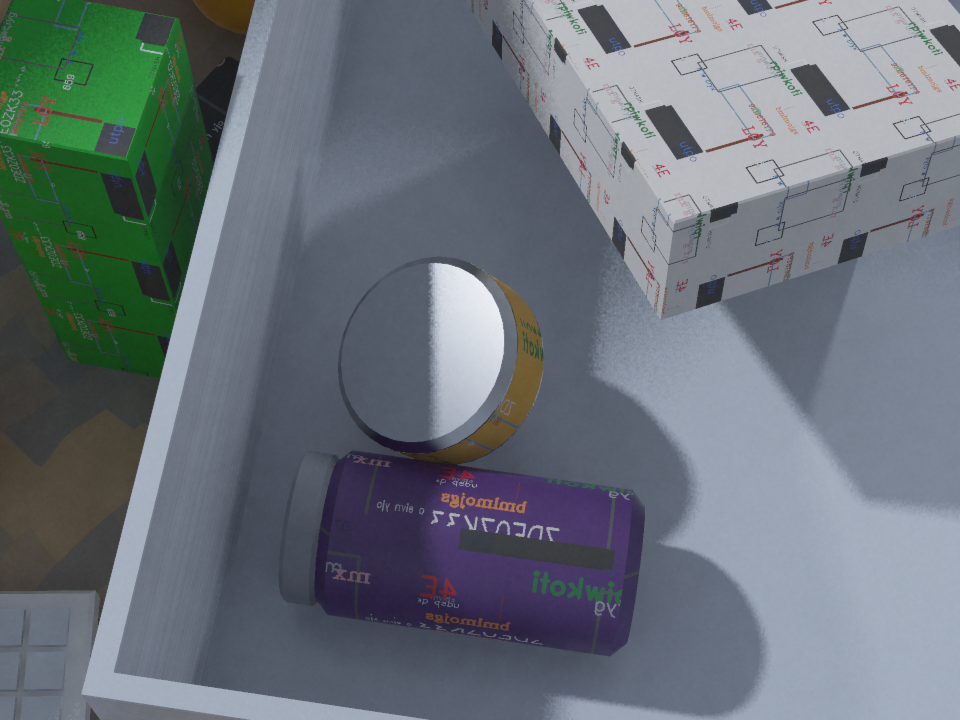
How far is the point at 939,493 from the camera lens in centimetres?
78.9

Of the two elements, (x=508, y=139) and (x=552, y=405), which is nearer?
(x=552, y=405)

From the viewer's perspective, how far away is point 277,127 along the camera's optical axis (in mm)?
735

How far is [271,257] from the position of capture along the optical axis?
30.04 inches

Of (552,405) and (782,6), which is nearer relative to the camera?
(782,6)

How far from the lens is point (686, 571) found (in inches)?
30.40

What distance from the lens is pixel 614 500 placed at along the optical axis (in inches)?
28.29

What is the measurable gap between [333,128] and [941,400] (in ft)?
1.052

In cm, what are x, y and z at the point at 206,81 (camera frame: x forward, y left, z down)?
(88.4, 13.8, -14.0)

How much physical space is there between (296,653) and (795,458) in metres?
0.240

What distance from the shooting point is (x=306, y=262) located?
83.7 cm

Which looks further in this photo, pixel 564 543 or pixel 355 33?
pixel 355 33

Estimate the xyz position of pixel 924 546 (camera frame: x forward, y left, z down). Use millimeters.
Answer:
(778, -197, 83)

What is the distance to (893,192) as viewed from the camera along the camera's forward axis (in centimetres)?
70.4

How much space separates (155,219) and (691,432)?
26.7 centimetres

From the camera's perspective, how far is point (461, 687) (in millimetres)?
749

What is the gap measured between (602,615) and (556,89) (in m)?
0.221

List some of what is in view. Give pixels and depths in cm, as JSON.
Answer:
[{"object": "jar", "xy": [463, 550], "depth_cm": 70.4}, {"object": "box", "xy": [101, 173], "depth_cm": 64.7}]
